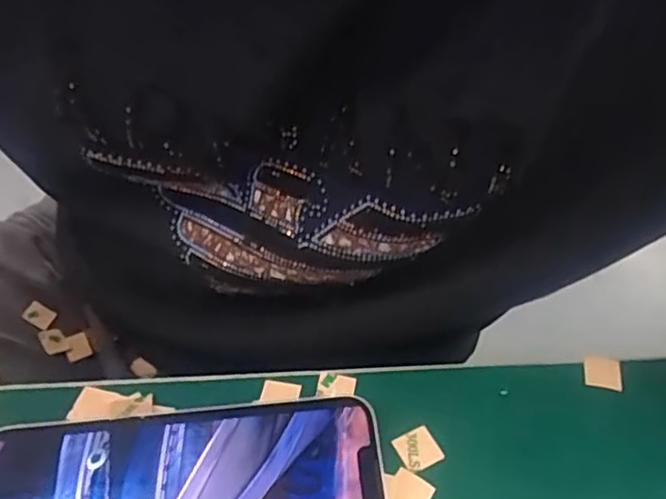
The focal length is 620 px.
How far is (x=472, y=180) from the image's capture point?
0.660ft

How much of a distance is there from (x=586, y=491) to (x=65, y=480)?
0.189 meters

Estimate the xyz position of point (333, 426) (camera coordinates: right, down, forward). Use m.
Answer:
(0.000, 0.066, 0.235)

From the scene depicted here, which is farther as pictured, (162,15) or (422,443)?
(422,443)

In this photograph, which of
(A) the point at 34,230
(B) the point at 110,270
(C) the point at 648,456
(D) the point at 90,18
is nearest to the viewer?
(D) the point at 90,18

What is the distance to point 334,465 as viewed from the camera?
0.224m

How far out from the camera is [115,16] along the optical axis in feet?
0.686

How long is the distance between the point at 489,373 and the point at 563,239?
7.9 cm

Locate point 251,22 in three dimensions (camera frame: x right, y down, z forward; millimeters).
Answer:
(-24, -66, 183)

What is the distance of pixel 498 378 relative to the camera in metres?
0.264

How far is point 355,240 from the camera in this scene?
0.232 m

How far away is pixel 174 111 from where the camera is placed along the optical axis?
0.730ft

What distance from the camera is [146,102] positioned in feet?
0.733

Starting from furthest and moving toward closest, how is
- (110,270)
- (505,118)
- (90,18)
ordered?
1. (110,270)
2. (90,18)
3. (505,118)

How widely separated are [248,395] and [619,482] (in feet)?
0.486

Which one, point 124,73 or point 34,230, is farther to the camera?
point 34,230

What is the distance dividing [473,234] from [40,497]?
0.579 ft

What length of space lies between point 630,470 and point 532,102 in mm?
152

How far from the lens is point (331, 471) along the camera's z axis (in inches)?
8.77

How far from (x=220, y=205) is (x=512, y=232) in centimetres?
12.5

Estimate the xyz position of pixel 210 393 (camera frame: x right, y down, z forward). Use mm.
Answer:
(-50, 58, 256)

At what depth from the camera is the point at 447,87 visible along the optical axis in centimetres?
18.3
